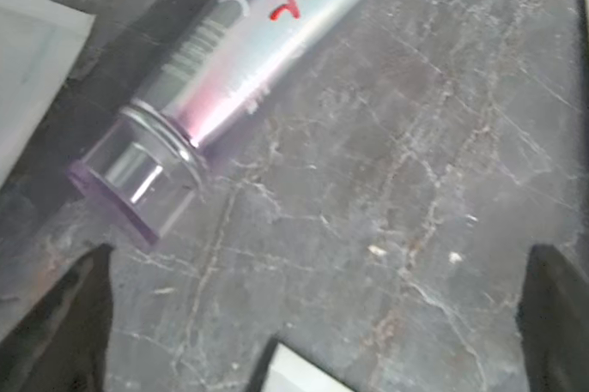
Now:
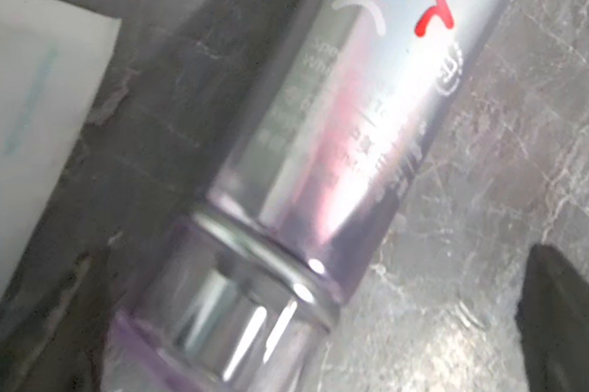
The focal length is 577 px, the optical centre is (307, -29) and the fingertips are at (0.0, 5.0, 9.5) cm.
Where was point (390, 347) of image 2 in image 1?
[267, 240]
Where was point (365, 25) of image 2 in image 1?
[238, 12]
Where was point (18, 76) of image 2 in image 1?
[32, 42]
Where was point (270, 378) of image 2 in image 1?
[161, 204]
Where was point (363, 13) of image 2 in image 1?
[237, 5]
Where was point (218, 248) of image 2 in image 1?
[134, 125]
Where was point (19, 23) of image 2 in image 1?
[35, 15]
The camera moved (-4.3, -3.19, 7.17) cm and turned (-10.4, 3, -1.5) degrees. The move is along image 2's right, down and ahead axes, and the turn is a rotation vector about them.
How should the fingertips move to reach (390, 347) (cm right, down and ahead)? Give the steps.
Match in image 1: (267, 240)
Lens distortion: small
With the camera's turn undone = (267, 240) rotated by (10.4, -3, 1.5) degrees = (235, 121)
Shift in y = 121 − 347 = -226 px
Pixels from centre = 121 − (-29) = 150 px
Depth = (focal length × move down − pixels from centre × move ahead) ÷ shift = (577 × (-3.19) − 150 × 7.17) ÷ (-226) = (-1840.63 − 1075.5) ÷ (-226) = -2916.13 ÷ (-226) = 12.9 cm
Right of the camera ≈ 1.8 cm
Down from the camera ≈ 7.9 cm
From the fingertips = (right, down, depth) − fingertips = (1.8, 7.9, 12.9) − (0.0, 5.0, 9.5) = (1.8, 2.9, 3.4) cm
Between the fingers? no
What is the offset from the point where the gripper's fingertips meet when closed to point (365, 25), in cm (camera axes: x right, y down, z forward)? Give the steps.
Match in image 1: (238, 12)
Lens distortion: small
With the camera's turn undone = (238, 12) rotated by (10.4, -3, 1.5) degrees = (207, -95)
Shift in x = 207 − 365 = -158 px
Pixels from centre = 207 − 307 = -100 px
Depth = (focal length × move right − pixels from centre × move ahead) ÷ shift = (577 × (-4.3) − (-100) × 7.17) ÷ (-158) = (-2481.1 − (-717)) ÷ (-158) = -1764.1 ÷ (-158) = 11.2 cm
Right of the camera = (x − centre x) × depth ÷ focal length = (365 − 307) × 11.2 ÷ 577 = 1.1 cm
Down from the camera = (y − centre y) × depth ÷ focal length = (25 − (-29)) × 11.2 ÷ 577 = 1.0 cm
From the fingertips = (right, down, depth) − fingertips = (1.1, 1.0, 11.2) − (0.0, 5.0, 9.5) = (1.1, -4.0, 1.7) cm
Between the fingers? no
